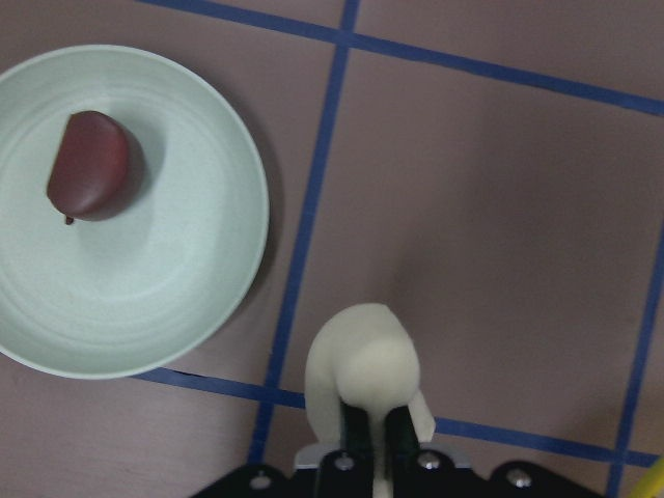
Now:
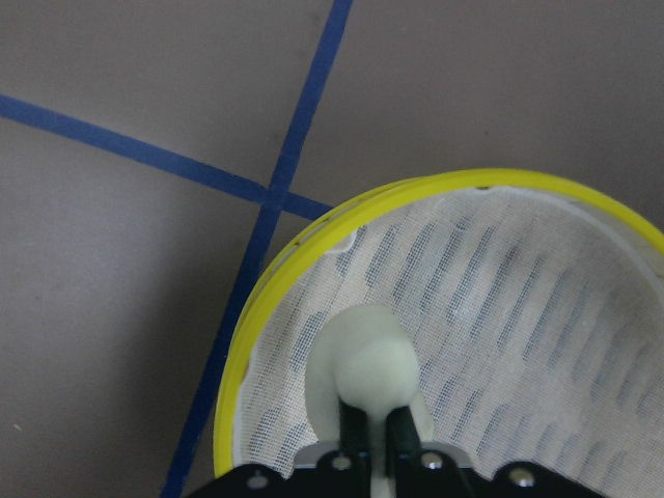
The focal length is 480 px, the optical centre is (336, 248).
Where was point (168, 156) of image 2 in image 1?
[547, 442]
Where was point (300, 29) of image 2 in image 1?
[626, 334]
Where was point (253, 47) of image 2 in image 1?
[596, 353]
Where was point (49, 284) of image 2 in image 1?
out of view
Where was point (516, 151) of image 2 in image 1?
out of view
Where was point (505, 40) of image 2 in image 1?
out of view
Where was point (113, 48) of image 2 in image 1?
[500, 372]
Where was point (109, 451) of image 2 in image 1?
out of view
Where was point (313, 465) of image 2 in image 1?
on the gripper
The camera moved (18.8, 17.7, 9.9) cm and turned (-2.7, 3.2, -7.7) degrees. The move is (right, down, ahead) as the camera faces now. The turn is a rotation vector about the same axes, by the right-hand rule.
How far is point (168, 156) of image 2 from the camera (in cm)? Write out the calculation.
Match in image 1: (547, 442)
Lens distortion: small
Corrected for the turn = (547, 442) rotated by (2.7, -3.2, 7.7) degrees = (487, 436)
Shift in x = 487 - 168 = 319 px
Pixels from centre = 487 - 336 = 151 px
Depth = (focal length * move right - pixels from centre * move ahead) / shift = (480 * 18.8 - 151 * 9.9) / 319 = (9024 - 1494.9) / 319 = 7529.1 / 319 = 23.6 cm
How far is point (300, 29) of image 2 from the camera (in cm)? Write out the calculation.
Match in image 1: (626, 334)
Lens distortion: small
Corrected for the turn = (626, 334) rotated by (2.7, -3.2, 7.7) degrees = (576, 343)
Shift in y = 343 - 29 = 314 px
Pixels from centre = 343 - 248 = 95 px
Depth = (focal length * move down - pixels from centre * move ahead) / shift = (480 * 17.7 - 95 * 9.9) / 314 = (8496 - 940.5) / 314 = 7555.5 / 314 = 24.1 cm
